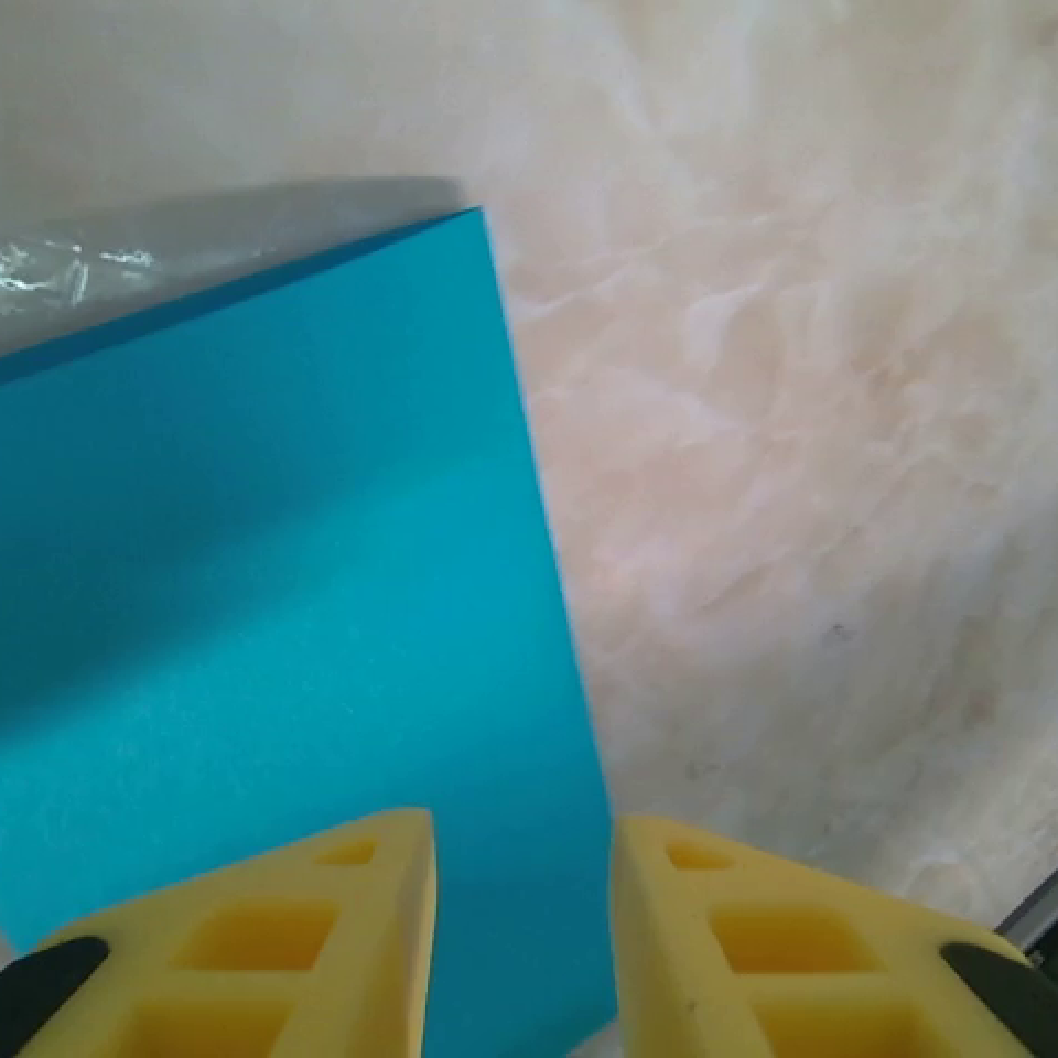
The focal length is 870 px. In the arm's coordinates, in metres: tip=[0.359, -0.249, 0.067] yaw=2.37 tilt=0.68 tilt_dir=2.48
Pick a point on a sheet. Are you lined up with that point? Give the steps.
Sheet: at (225, 598)
Where the gripper would land, going straight down: (313, 665)
Offset right in the image ≈ -0.011 m
Offset up in the image ≈ 0.014 m
Image right, in the arm's axes = (cos(yaw), sin(yaw)) = (cos(2.37), sin(2.37)) = (-0.717, 0.697)
Image up, in the arm's axes = (-sin(yaw), cos(yaw)) = (-0.697, -0.717)
Move = offset right × image right + offset up × image up = -0.011 × (-0.717, 0.697) + 0.014 × (-0.697, -0.717) = (-0.002, -0.018) m
Target = tip + move = (0.359, -0.249) + (-0.002, -0.018) = (0.357, -0.267) m
Length of the move = √((-0.002)² + (-0.018)²) = 0.018 m
Lined up (within 0.02 m)? 0.018 < 0.02, so yes
